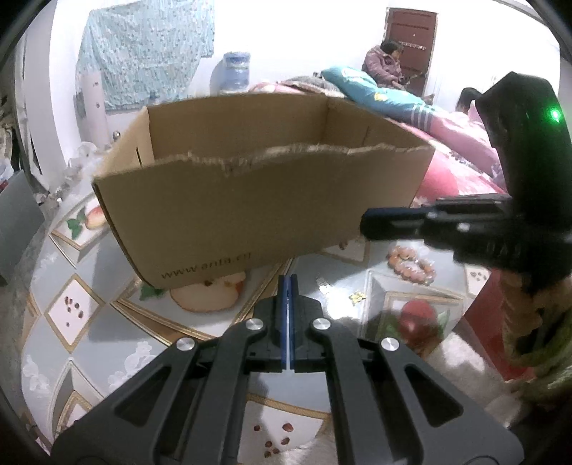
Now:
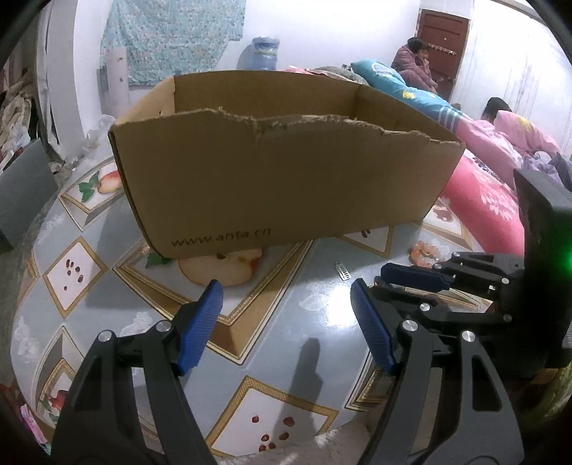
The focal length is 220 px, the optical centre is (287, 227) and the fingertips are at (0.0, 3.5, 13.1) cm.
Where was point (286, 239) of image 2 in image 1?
[266, 261]
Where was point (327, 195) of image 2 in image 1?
[300, 217]
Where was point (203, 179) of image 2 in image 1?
[183, 219]
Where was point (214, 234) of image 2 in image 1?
[199, 263]
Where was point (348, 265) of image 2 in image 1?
[328, 278]
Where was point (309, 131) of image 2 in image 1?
[274, 163]
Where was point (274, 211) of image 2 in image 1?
[251, 237]
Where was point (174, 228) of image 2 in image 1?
[162, 262]
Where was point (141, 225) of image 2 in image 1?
[131, 262]
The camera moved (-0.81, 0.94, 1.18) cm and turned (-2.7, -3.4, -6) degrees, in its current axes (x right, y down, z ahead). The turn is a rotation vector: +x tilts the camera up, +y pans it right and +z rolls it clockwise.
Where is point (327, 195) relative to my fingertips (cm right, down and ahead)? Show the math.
Match in image 1: (300, 217)
Lens distortion: small
Without the rotation = (300, 217) rotated by (2.7, 3.4, 6) degrees = (315, 209)
Shift in y = 209 - 195 = 14 px
Pixels from centre = 209 - 227 = -18 px
Depth = (focal length · move down - pixels from centre · move ahead) / shift = (220 · 0.94 - (-18) · 1.18) / 14 = (206.8 - (-21.24)) / 14 = 228.04 / 14 = 16.3 cm
Right of the camera = (x - centre x) · depth / focal length = (327 - 287) · 16.3 / 220 = 3.0 cm
Down from the camera = (y - centre y) · depth / focal length = (195 - 227) · 16.3 / 220 = -2.4 cm
From the fingertips = (right, down, depth) - fingertips = (3.0, -2.4, 16.3) - (0.0, 3.5, 13.1) = (3.0, -5.9, 3.2) cm
Between the fingers? no
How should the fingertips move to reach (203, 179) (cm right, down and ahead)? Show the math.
Match in image 1: (183, 219)
Lens distortion: too large to triangulate
Depth by eye ≈ 11.7 cm
Right of the camera ≈ -4.8 cm
Down from the camera ≈ -2.7 cm
From the fingertips = (right, down, depth) - fingertips = (-4.8, -2.7, 11.7) - (0.0, 3.5, 13.1) = (-4.8, -6.2, -1.4) cm
Between the fingers? no
